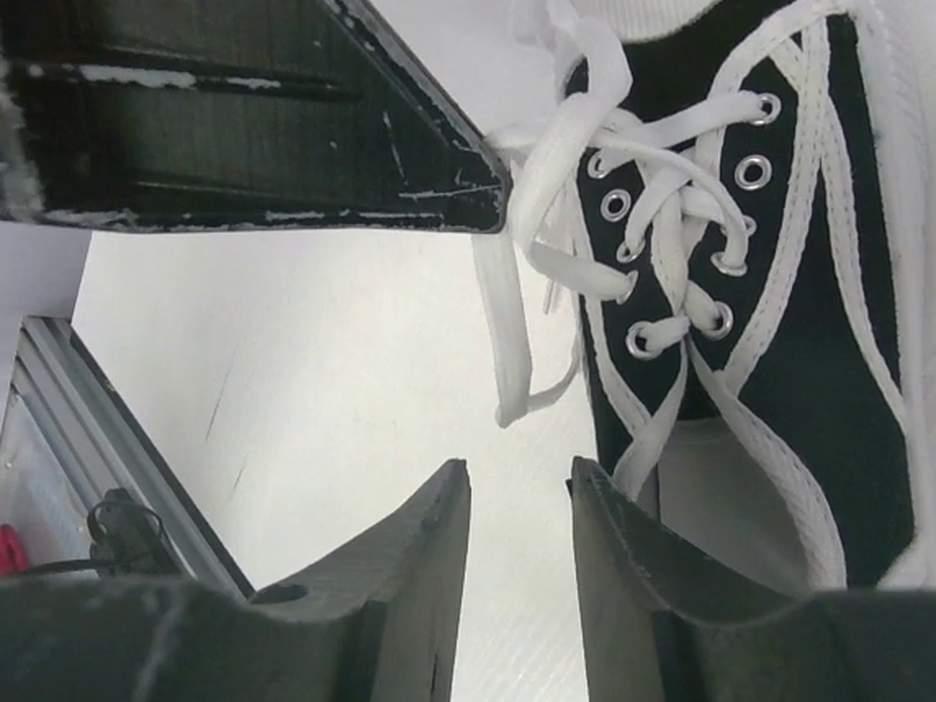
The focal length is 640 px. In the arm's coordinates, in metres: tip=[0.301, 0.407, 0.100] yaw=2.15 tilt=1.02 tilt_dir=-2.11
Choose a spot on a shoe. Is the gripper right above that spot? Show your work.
Shoe: pixel (722, 177)
Going straight down, the gripper lands at: (665, 448)
Gap right in the image ≈ 0.035 m
Gap up in the image ≈ 0.072 m
Image right, in the arm's axes = (cos(yaw), sin(yaw)) = (cos(2.15), sin(2.15)) = (-0.547, 0.837)
Image up, in the arm's axes = (-sin(yaw), cos(yaw)) = (-0.837, -0.547)
Move = gap right · image right + gap up · image up = 0.035 · (-0.547, 0.837) + 0.072 · (-0.837, -0.547) = (-0.079, -0.010) m
New position = tip + move = (0.301, 0.407) + (-0.079, -0.010) = (0.222, 0.397) m
Length of the move = √((-0.079)² + (-0.010)²) = 0.080 m
Lined up (within 0.02 m)? 0.080 ≥ 0.02, so no
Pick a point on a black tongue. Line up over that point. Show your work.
Black tongue: pixel (675, 67)
Going straight down, the gripper lands at: (665, 448)
Gap right in the image ≈ 0.021 m
Gap up in the image ≈ 0.106 m
Image right, in the arm's axes = (cos(yaw), sin(yaw)) = (cos(2.15), sin(2.15)) = (-0.547, 0.837)
Image up, in the arm's axes = (-sin(yaw), cos(yaw)) = (-0.837, -0.547)
Move = gap right · image right + gap up · image up = 0.021 · (-0.547, 0.837) + 0.106 · (-0.837, -0.547) = (-0.100, -0.040) m
New position = tip + move = (0.301, 0.407) + (-0.100, -0.040) = (0.201, 0.367) m
Length of the move = √((-0.100)² + (-0.040)²) = 0.108 m
Lined up already (within 0.02 m)? 0.108 ≥ 0.02, so no
